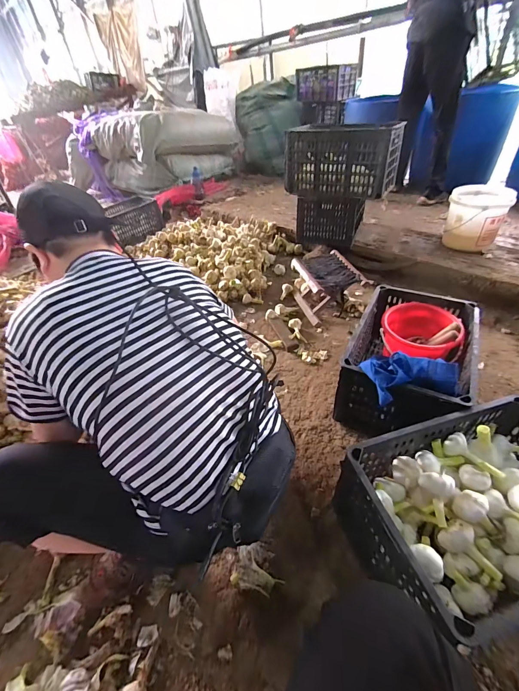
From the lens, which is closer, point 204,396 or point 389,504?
point 204,396

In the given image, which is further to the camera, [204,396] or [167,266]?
[167,266]

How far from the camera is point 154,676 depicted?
0.58 m

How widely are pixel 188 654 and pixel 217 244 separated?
1586 millimetres

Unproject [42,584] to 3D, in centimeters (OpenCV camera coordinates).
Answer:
(-47.6, 52.5, 68.7)

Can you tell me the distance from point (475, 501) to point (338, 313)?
875mm

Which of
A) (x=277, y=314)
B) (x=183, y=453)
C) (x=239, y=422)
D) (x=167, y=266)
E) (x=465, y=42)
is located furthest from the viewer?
(x=465, y=42)

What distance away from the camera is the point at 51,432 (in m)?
0.63

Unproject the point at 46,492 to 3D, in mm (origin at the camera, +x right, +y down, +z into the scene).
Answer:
(-363, 250, 533)

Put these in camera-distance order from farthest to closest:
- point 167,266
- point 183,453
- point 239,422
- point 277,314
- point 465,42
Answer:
point 465,42, point 277,314, point 167,266, point 239,422, point 183,453

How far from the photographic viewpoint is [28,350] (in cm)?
52.4

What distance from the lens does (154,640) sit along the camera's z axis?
61.0cm

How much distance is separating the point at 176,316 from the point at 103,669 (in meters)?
0.67

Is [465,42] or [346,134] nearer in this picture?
[346,134]

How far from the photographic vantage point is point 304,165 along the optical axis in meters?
1.45

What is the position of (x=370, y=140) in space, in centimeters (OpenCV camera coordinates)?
(46.0, -84.9, 129.5)

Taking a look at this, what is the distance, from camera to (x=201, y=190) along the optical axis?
8.473ft

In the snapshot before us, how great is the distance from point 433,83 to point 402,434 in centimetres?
220.6

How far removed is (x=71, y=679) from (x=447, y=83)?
2882 millimetres

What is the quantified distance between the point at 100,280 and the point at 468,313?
39.42 inches

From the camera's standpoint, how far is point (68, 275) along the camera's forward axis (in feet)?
1.84

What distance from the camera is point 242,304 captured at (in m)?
1.44

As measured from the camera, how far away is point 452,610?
53.3 cm
